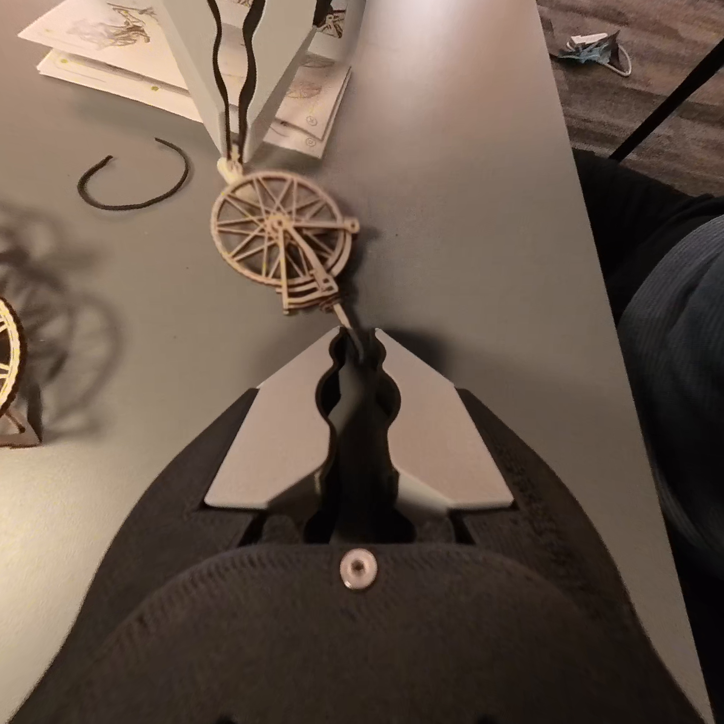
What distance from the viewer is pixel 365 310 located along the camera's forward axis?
16.2cm

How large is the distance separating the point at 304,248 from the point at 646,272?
32.2 centimetres

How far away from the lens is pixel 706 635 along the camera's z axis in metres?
0.217

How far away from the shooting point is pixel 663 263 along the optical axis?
26.5cm

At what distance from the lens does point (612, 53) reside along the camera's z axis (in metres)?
1.554

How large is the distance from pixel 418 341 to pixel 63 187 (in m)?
0.199

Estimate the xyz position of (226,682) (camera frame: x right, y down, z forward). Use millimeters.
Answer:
(-17, 41, 39)

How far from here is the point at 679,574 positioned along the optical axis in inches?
9.31

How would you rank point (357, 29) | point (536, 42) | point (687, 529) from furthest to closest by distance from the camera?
point (536, 42) → point (687, 529) → point (357, 29)

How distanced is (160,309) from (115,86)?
146 millimetres

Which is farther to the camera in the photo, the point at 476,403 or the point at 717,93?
the point at 717,93

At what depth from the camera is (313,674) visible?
4.0 centimetres

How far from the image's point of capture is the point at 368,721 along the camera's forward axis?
0.036 metres

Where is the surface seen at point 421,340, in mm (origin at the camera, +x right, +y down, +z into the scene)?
(32, -12, 162)

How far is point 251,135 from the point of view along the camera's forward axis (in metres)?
0.146

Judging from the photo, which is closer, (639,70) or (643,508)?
(643,508)

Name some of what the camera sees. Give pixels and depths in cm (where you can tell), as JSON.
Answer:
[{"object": "grey bench", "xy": [450, 196], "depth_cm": 19.5}, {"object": "black cord", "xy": [134, 207]}, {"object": "wooden wheel assembly", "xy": [280, 239], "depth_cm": 15.2}]

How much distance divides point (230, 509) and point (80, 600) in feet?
0.342
